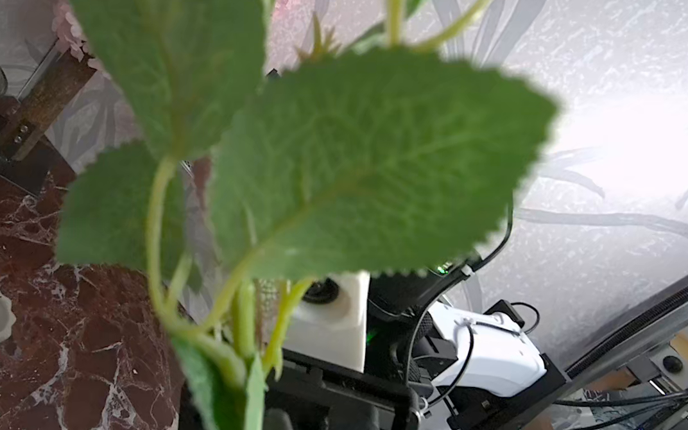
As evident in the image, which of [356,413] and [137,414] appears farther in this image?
[137,414]

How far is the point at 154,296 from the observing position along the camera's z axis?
65 millimetres

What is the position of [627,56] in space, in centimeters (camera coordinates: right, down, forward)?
(40.9, -22.4, 73.7)

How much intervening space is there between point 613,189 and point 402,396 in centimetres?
70.7

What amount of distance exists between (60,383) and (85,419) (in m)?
0.052

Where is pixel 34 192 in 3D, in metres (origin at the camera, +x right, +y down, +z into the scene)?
(-0.515, -0.034, 0.628)

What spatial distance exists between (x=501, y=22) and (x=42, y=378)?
81.1 centimetres

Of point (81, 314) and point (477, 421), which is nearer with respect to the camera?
point (477, 421)

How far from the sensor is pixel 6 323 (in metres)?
0.291

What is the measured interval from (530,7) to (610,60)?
137 millimetres

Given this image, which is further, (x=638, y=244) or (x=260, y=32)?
(x=638, y=244)

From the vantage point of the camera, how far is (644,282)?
2.658 ft

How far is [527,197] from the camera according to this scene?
2.587 feet

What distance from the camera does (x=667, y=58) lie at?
2.410 ft

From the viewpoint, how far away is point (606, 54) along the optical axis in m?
0.738

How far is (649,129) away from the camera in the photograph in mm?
759

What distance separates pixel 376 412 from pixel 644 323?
75.7cm

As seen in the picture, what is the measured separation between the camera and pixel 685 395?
0.628 meters

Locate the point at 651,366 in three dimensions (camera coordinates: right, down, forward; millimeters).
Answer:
(461, 216, 806)

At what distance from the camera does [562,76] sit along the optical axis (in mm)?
747

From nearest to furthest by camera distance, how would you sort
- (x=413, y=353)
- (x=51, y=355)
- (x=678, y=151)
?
(x=413, y=353), (x=51, y=355), (x=678, y=151)

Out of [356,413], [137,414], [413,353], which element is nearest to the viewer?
[356,413]

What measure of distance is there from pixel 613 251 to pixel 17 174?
98.0 centimetres
